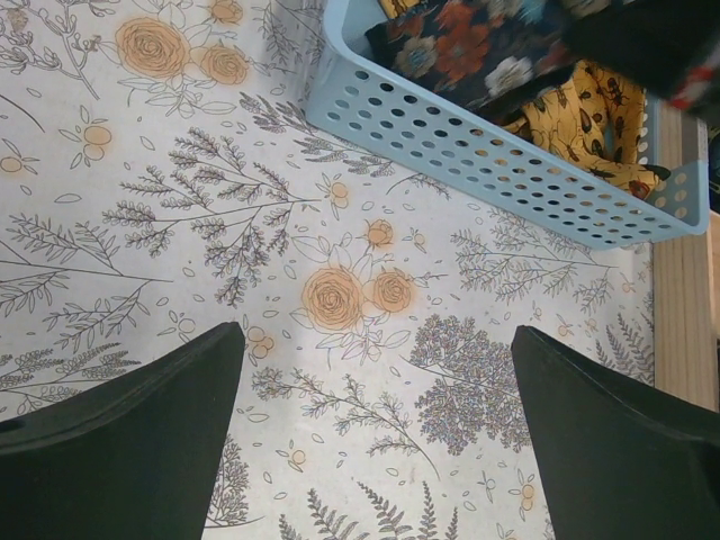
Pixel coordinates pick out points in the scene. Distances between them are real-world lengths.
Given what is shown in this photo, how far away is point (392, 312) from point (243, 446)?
0.118 metres

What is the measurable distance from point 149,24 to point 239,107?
0.225ft

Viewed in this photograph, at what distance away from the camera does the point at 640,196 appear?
1.115 ft

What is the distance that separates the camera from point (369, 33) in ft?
1.037

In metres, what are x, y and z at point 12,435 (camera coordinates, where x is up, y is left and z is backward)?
(-0.024, 0.049, -0.071)

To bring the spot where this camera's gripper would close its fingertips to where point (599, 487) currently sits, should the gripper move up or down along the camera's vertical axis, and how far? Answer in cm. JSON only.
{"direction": "down", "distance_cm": 2.1}

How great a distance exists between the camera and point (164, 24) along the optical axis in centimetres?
29.6

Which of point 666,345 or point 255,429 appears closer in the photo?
point 255,429

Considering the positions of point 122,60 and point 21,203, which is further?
point 122,60

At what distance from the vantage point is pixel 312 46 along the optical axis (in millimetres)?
334

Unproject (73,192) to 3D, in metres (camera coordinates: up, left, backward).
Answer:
(0.040, 0.147, -0.257)

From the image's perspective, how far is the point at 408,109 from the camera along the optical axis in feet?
0.891

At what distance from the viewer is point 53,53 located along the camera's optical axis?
0.269m

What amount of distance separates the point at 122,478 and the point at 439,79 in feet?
0.928

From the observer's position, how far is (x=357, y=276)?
30.7 centimetres

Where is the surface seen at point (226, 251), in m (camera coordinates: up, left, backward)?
(0.010, 0.075, -0.279)

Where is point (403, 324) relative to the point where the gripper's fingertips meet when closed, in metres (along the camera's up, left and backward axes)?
(-0.015, -0.022, -0.163)

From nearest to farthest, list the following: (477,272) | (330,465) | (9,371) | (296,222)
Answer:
(9,371), (330,465), (296,222), (477,272)

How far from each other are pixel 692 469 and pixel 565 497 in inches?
1.99

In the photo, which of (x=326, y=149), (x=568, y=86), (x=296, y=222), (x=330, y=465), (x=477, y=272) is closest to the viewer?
(x=330, y=465)

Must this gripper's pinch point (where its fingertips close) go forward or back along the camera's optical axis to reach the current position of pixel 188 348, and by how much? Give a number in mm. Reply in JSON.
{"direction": "back", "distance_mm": 26}

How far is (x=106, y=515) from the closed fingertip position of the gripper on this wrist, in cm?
8.7

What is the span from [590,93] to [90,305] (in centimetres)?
42.3

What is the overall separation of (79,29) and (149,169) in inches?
3.43

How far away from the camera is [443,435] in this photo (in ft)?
1.000

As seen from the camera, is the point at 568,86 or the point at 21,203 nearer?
the point at 21,203

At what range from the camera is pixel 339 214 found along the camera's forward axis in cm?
31.3
